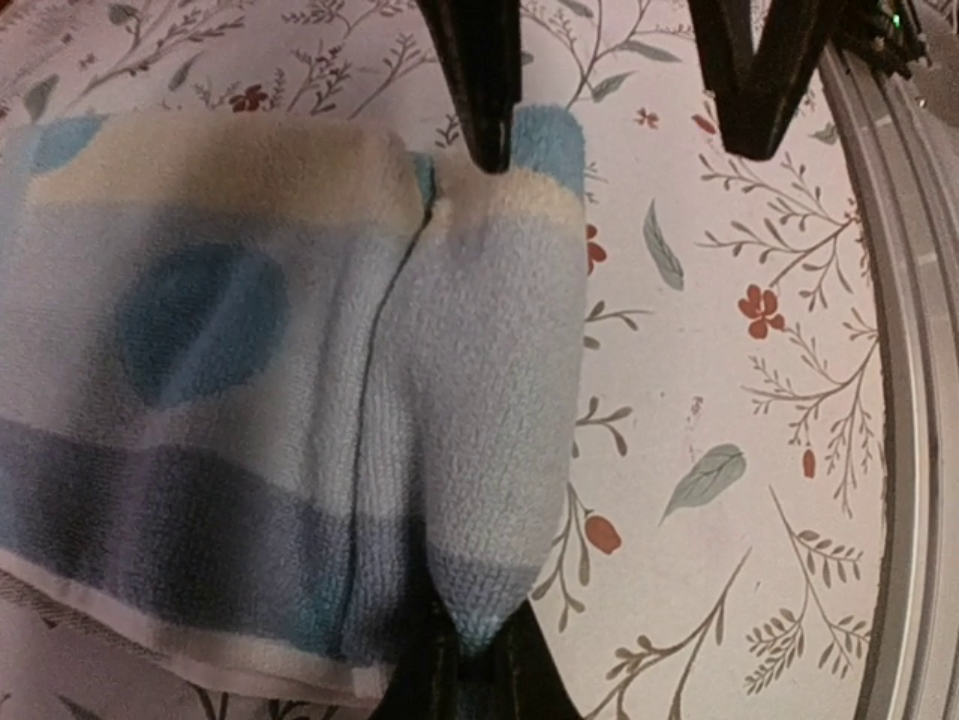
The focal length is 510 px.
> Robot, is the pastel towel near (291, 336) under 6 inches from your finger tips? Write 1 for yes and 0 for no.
1
